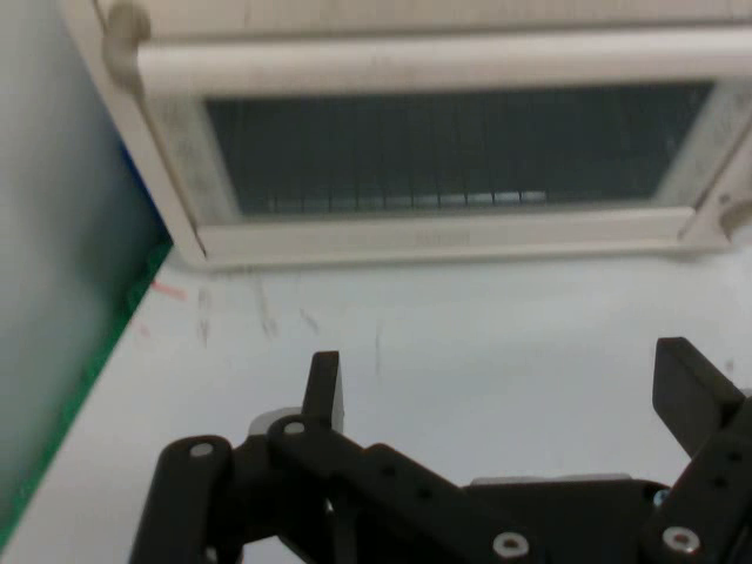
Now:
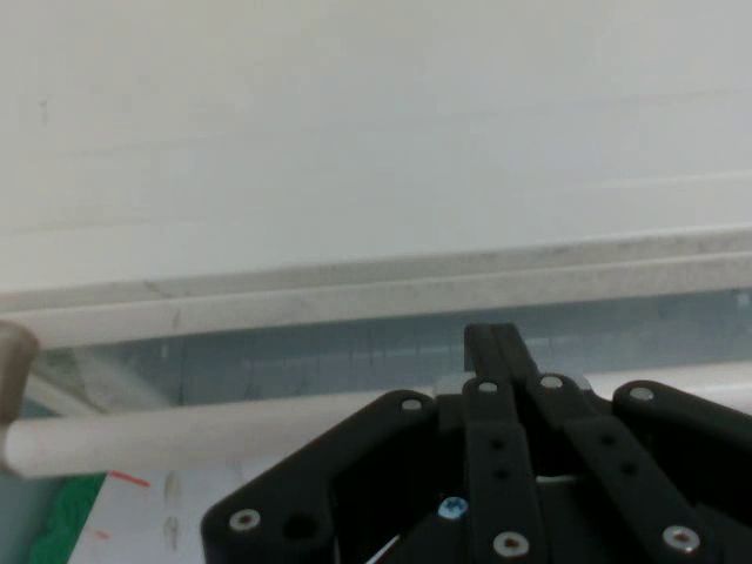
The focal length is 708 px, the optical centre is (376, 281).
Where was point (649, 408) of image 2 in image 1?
out of view
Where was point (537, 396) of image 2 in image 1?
on the gripper
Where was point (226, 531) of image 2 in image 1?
on the gripper
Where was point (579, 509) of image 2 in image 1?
on the gripper
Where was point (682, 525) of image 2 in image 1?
on the gripper
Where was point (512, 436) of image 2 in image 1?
on the gripper
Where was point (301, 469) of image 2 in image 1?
on the gripper
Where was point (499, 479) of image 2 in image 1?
on the gripper
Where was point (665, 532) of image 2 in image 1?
on the gripper
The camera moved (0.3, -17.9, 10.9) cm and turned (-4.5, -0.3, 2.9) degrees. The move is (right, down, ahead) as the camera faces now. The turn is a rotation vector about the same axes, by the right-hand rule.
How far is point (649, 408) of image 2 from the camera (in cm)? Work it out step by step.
Match in image 1: out of view, so can't triangulate
Depth ≈ 13.8 cm
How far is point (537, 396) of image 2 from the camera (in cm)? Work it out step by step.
Match in image 1: it moves with the camera, so can't triangulate
Depth ≈ 14.4 cm
